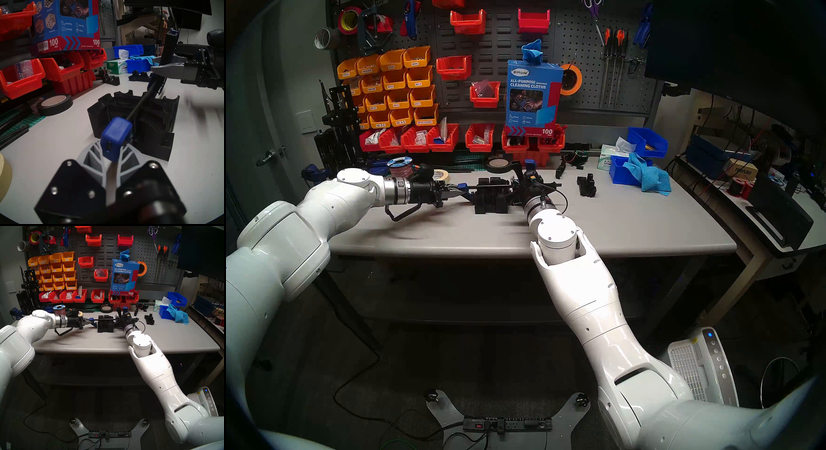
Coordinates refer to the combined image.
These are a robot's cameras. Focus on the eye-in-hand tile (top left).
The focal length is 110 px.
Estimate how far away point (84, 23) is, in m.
0.298
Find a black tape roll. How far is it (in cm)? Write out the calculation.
Location: (54, 104)
Edge pixels: (38, 111), (71, 99)
Size in pixels = √((71 − 38)² + (111 − 99)²) = 35 px
Real size ≈ 10.3 cm
Distance = focal length × real size ÷ size in pixels = 110 × 10.3 ÷ 35 = 32.4 cm
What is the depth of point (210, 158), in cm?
13.3
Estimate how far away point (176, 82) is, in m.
0.420
